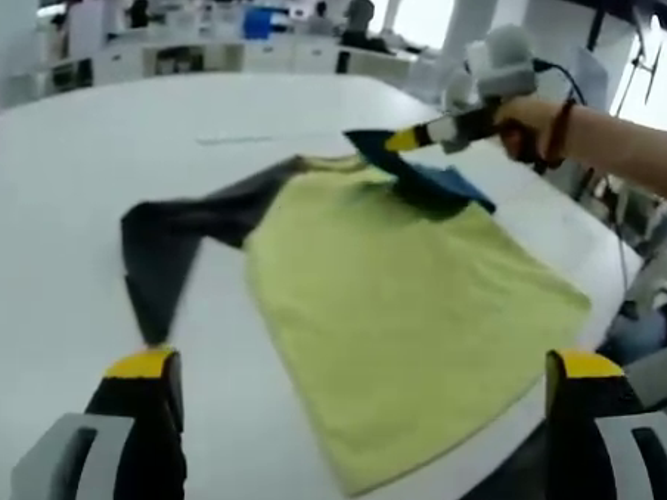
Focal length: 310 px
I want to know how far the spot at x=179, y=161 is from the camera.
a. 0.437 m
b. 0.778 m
a.
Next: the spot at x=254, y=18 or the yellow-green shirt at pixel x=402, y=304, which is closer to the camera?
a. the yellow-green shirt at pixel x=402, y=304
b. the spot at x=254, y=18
a.
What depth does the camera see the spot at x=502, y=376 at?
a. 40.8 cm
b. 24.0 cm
b.
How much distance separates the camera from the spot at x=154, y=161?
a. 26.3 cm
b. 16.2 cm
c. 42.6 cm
c.
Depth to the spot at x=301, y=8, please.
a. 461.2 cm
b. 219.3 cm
a.
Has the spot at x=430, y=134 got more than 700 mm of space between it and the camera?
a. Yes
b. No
b.
